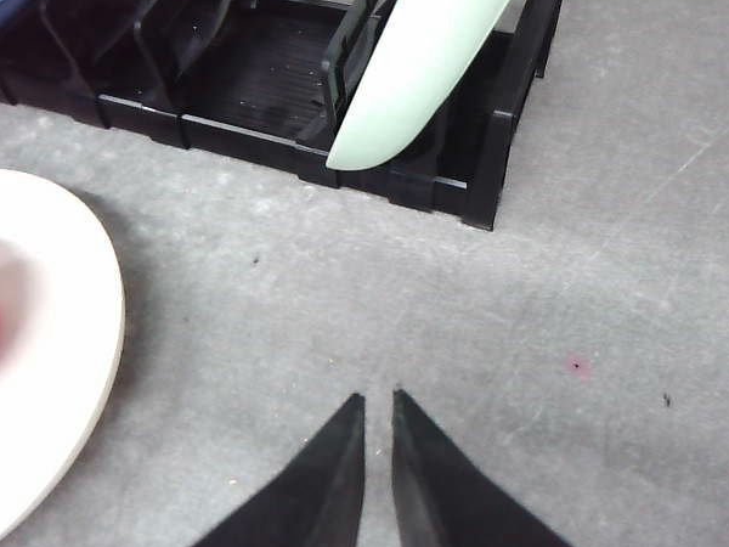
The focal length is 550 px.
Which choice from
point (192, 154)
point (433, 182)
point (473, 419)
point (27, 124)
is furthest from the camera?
point (27, 124)

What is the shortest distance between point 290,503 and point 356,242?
0.20 meters

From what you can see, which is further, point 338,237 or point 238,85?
point 238,85

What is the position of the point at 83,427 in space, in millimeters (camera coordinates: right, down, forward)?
(-113, 62, 225)

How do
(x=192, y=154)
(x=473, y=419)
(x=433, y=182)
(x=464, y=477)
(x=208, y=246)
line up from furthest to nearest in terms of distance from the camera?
(x=192, y=154)
(x=208, y=246)
(x=433, y=182)
(x=473, y=419)
(x=464, y=477)

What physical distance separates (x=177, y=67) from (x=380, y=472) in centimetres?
22.0

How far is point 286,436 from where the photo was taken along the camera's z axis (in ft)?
0.76

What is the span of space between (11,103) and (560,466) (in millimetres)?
362

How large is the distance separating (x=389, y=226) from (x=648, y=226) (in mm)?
123

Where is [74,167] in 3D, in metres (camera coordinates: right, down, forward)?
(-0.162, -0.059, 0.313)

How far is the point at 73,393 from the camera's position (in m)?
0.24

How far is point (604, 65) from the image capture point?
1.013 ft

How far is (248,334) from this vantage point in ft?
0.84

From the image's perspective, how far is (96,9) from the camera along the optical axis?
303 millimetres

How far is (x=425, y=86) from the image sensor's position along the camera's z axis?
16.8 cm

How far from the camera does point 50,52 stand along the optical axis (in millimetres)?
332

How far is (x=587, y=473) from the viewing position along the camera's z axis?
213 millimetres

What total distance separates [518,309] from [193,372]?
150 mm

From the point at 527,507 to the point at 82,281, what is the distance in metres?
0.23

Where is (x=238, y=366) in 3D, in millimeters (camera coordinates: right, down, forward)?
(-57, 42, 249)

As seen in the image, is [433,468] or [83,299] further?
[83,299]

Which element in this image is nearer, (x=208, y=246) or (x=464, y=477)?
(x=464, y=477)

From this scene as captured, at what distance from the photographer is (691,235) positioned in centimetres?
25.5
